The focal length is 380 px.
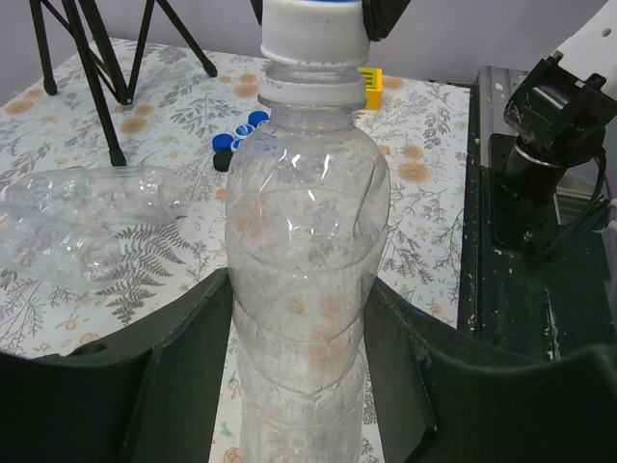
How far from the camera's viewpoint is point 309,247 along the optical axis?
4.43 inches

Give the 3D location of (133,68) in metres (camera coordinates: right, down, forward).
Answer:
(-0.244, -0.242, 0.547)

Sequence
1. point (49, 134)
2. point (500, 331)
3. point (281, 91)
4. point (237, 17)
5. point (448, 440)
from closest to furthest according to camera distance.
point (448, 440) → point (281, 91) → point (500, 331) → point (49, 134) → point (237, 17)

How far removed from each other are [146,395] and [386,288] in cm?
7.7

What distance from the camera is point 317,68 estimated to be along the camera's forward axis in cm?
9.6

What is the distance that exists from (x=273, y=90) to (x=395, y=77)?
1.956 feet

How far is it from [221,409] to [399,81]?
0.557 metres

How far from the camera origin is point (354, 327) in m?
0.131

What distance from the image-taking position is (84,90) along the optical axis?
616 mm

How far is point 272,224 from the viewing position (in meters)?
0.113

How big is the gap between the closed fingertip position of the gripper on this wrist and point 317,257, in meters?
0.038

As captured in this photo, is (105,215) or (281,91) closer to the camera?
(281,91)

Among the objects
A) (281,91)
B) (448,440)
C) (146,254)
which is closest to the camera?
(448,440)

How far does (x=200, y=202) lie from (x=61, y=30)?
50.4cm

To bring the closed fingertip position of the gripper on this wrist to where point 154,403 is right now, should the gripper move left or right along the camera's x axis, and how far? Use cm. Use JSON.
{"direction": "left", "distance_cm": 2.7}

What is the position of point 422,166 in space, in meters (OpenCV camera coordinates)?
(0.158, -0.089, 0.490)

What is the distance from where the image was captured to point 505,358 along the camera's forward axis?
69mm

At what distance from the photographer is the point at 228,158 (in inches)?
19.05

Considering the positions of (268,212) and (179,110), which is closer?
(268,212)

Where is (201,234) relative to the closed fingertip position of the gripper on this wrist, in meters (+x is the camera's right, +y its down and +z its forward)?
(-0.109, -0.018, 0.272)

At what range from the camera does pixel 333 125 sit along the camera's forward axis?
10.9 cm

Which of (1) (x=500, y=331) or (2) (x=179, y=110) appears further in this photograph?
(2) (x=179, y=110)

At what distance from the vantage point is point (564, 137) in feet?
1.166

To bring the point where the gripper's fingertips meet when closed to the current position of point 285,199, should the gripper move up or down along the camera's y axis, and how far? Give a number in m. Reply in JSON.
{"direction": "up", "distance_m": 0.028}

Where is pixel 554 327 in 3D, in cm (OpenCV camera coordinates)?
(23.7, 8.6, 34.8)

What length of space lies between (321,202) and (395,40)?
63.4 cm

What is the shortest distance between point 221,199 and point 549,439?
438 millimetres
